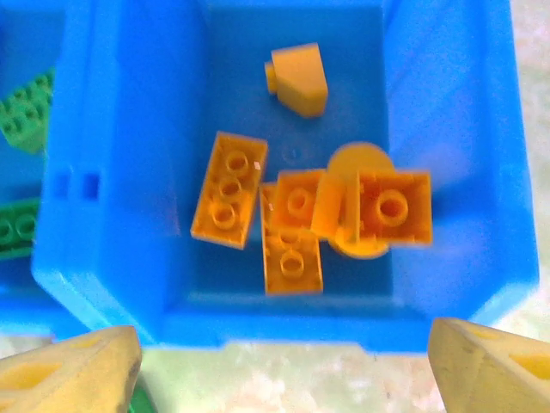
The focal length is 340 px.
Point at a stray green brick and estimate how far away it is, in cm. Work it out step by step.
Position in the image: (18, 215)
Edges: (19, 202), (19, 256)
Span in pixels = 256 − 202 = 54 px
Actual span ≈ 3.3 cm
Depth = focal length × actual span / span in pixels = 340 × 3.3 / 54 = 20.8 cm
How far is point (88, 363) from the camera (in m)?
0.071
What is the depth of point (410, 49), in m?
0.187
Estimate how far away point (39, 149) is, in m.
0.228
